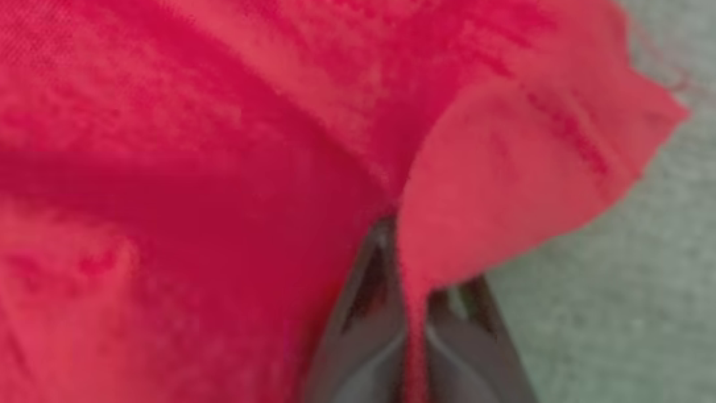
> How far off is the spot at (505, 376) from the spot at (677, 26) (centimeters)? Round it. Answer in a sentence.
My estimate is 6 centimetres.
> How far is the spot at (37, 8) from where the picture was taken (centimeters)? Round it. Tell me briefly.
10 centimetres, roughly.
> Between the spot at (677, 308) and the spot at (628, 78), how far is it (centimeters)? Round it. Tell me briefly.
roughly 4 centimetres
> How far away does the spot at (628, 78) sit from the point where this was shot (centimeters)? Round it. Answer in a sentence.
I'd estimate 9 centimetres.
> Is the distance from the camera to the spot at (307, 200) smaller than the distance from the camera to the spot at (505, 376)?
no
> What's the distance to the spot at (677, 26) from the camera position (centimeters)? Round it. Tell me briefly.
About 9 centimetres.
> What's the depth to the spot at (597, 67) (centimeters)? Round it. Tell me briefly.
Estimated at 9 centimetres.
